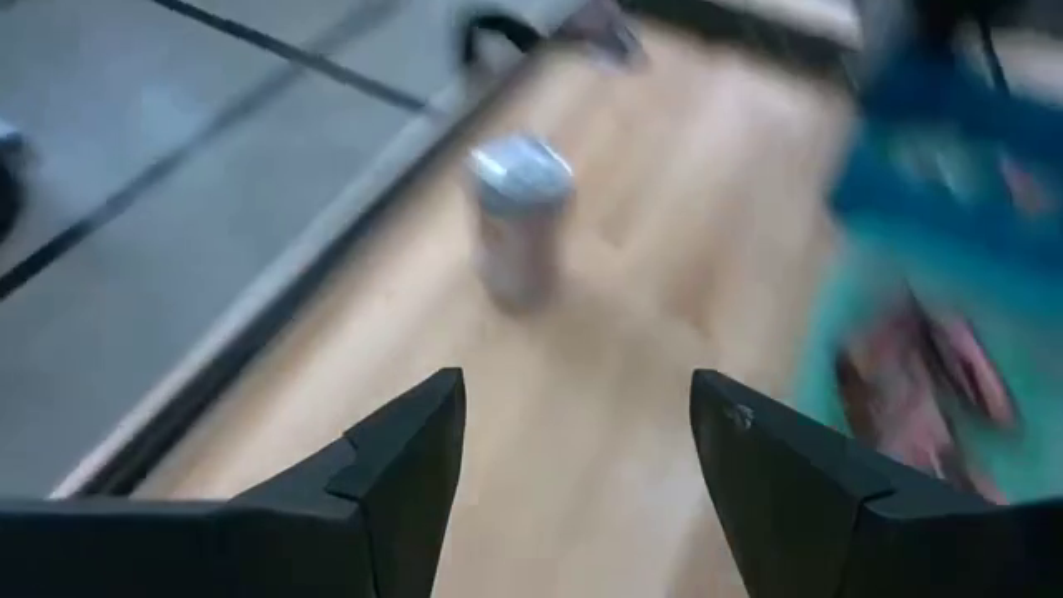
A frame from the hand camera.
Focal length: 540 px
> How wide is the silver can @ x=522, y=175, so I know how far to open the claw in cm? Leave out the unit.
5.4
